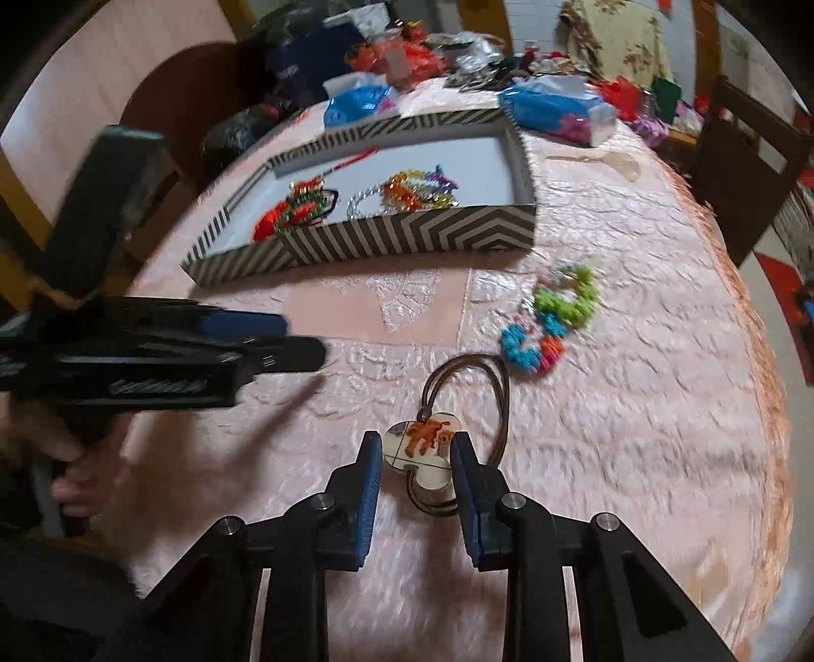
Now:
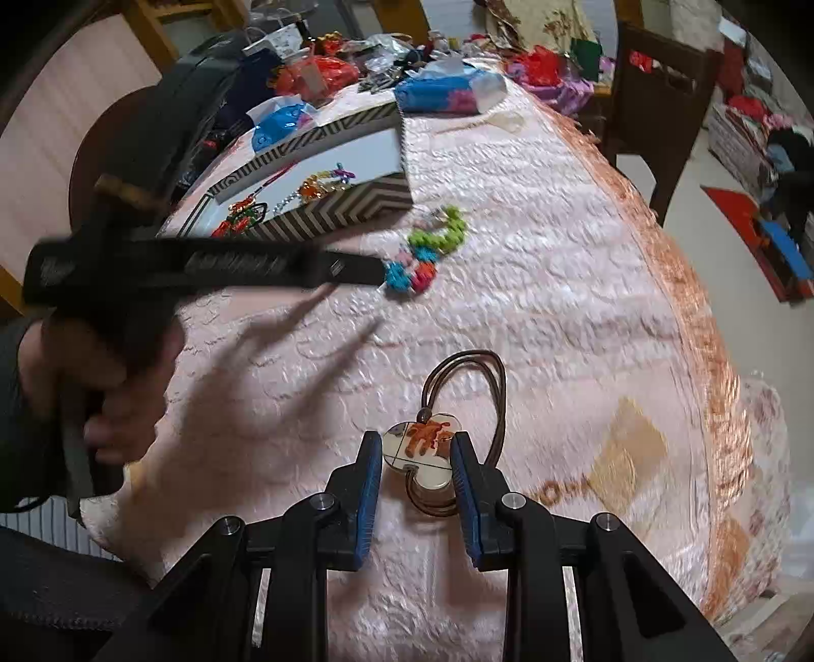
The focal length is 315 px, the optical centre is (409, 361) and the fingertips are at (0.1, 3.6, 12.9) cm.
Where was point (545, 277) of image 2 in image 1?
[673, 387]
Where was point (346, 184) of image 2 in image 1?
[448, 195]
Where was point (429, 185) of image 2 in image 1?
[549, 224]
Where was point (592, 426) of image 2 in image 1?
[682, 563]
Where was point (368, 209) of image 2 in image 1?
[480, 238]
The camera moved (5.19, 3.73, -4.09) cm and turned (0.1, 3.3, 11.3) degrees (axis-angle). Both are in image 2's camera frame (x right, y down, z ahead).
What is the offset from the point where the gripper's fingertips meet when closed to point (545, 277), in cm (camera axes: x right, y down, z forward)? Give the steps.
Match in image 1: (673, 387)
Lens distortion: too large to triangulate
Estimated depth ≈ 17.1 cm
Right of the camera ≈ 8.1 cm
Down from the camera ≈ -5.0 cm
From the fingertips = (right, down, depth) - fingertips = (8.1, -5.0, 17.1) - (0.1, 3.6, 12.9) = (8.0, -8.6, 4.2) cm
Between the fingers? no
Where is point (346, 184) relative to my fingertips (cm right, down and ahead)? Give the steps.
Match in image 1: (448, 195)
Lens distortion: too large to triangulate
Estimated depth ≈ 26.1 cm
Right of the camera ≈ -6.0 cm
Down from the camera ≈ -16.9 cm
From the fingertips = (right, down, depth) - fingertips = (-6.0, -16.9, 26.1) - (0.1, 3.6, 12.9) = (-6.1, -20.5, 13.2) cm
Between the fingers? no
